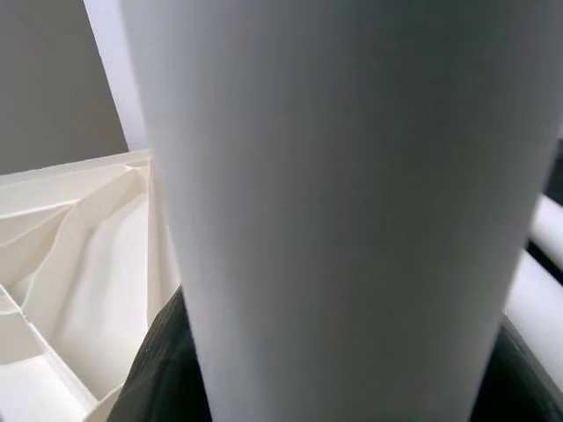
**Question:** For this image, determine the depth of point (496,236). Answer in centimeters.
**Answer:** 5.1 cm.

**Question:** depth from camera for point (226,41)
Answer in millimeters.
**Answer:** 41 mm.

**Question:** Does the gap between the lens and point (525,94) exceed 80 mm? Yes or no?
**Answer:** No.

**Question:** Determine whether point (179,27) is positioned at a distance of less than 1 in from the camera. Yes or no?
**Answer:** No.

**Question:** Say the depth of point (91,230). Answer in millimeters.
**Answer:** 321 mm.

